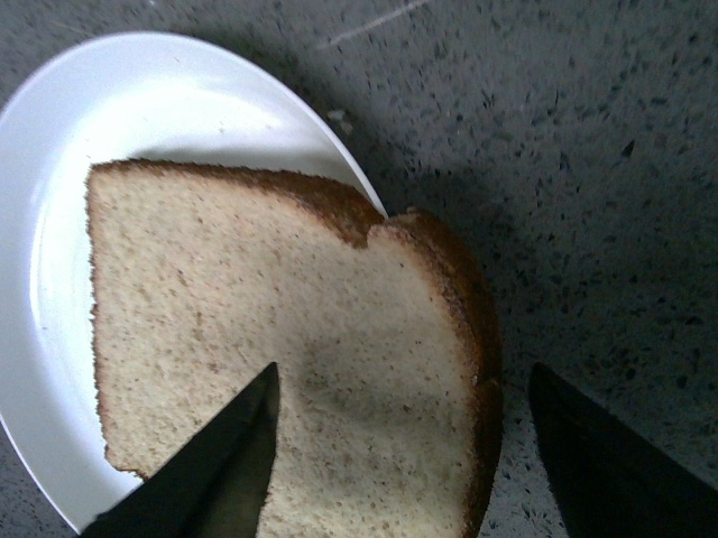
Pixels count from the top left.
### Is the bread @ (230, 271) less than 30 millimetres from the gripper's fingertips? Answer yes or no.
no

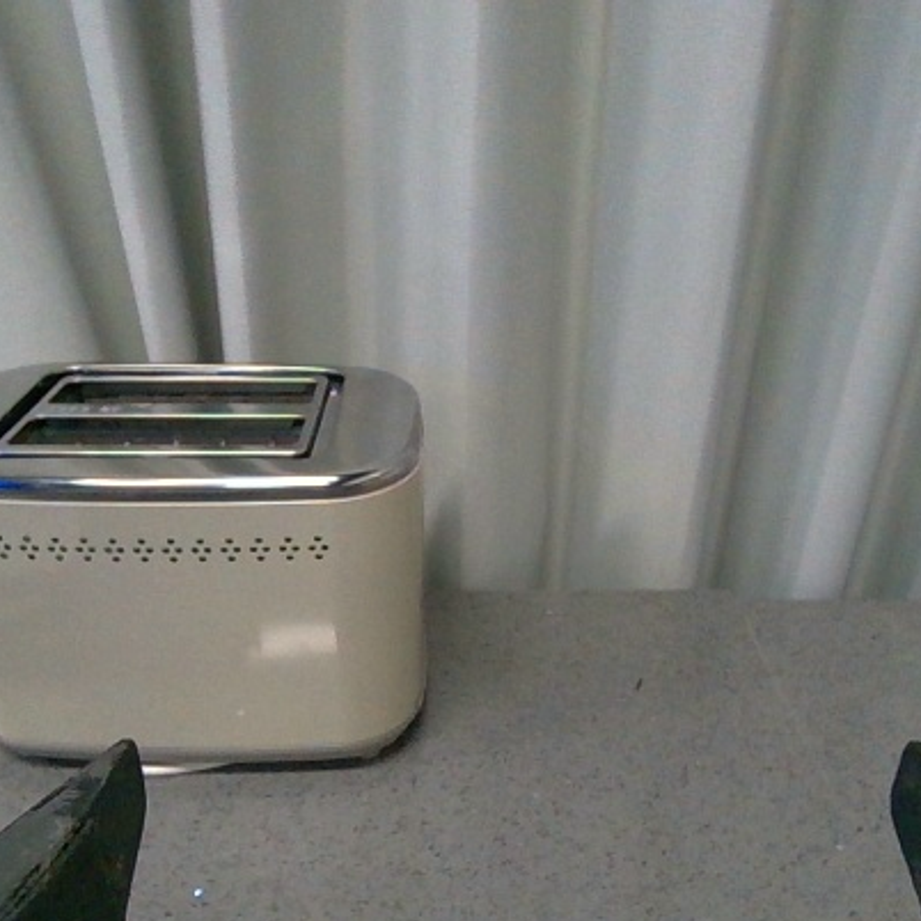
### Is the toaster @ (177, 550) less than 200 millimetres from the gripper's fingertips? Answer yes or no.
no

